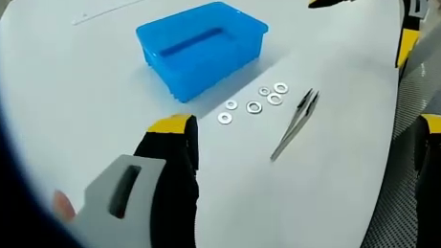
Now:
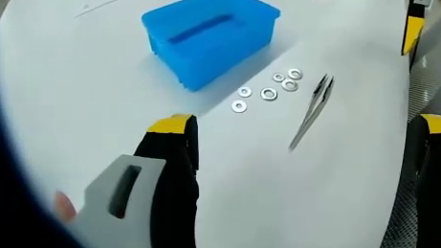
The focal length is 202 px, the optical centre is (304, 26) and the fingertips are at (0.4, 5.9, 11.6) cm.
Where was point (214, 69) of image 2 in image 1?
[204, 81]
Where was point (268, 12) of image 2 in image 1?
[257, 27]
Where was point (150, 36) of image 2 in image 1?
[144, 48]
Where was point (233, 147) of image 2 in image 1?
[219, 156]
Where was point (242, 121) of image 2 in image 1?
[228, 132]
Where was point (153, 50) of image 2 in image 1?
[147, 61]
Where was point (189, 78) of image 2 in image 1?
[180, 89]
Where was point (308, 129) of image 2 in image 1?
[290, 142]
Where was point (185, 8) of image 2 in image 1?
[177, 21]
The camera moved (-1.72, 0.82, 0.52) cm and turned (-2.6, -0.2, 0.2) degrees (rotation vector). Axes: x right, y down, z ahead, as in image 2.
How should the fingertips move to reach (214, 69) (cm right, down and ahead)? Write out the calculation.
Same point in image 1: (204, 81)
Lens distortion: too large to triangulate
Depth ~ 20.7 cm
Right of the camera ~ -10.1 cm
Down from the camera ~ 4.8 cm
Offset = (right, down, depth) - fingertips = (-10.1, 4.8, 20.7) - (0.4, 5.9, 11.6) = (-10.5, -1.1, 9.1) cm
Between the fingers? no
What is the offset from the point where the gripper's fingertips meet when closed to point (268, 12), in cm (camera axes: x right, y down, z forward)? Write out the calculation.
Same point in image 1: (257, 27)
Lens distortion: too large to triangulate
Depth ~ 29.9 cm
Right of the camera ~ -5.5 cm
Down from the camera ~ -2.1 cm
Offset = (right, down, depth) - fingertips = (-5.5, -2.1, 29.9) - (0.4, 5.9, 11.6) = (-5.9, -8.0, 18.3) cm
Between the fingers? no
